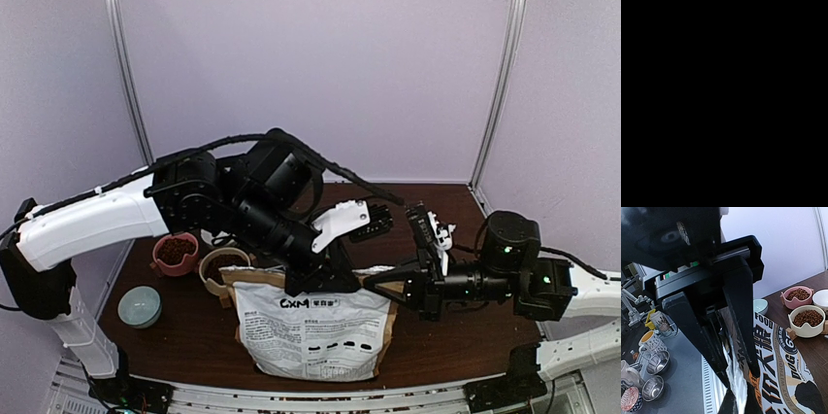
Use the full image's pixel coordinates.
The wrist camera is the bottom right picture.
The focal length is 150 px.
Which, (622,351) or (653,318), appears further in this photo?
(622,351)

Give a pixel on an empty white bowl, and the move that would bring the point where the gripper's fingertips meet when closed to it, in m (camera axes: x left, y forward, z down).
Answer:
[827,300], offset (-0.389, 0.379, -0.094)

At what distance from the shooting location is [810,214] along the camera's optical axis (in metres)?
0.610

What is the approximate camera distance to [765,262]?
0.726 meters

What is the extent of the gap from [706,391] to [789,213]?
892 mm

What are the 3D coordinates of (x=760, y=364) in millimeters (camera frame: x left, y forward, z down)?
(-46, 176, 70)

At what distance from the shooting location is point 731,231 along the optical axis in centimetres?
63.3

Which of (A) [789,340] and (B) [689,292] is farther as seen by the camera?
(A) [789,340]

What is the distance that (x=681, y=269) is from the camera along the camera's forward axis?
10.2 centimetres

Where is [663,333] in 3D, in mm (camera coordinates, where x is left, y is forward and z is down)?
(359, 804, 134)

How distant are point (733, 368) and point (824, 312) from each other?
482mm

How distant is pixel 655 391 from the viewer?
479mm

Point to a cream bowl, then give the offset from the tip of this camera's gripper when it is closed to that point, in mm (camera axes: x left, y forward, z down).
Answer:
[807,329], offset (-241, 298, 6)

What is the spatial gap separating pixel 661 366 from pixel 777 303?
611 millimetres

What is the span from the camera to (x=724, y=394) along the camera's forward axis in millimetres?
385

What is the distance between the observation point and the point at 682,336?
744mm

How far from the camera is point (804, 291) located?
55.6 cm

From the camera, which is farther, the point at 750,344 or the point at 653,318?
the point at 653,318

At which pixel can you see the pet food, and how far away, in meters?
[807,317], 0.437 meters

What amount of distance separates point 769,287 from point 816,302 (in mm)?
351
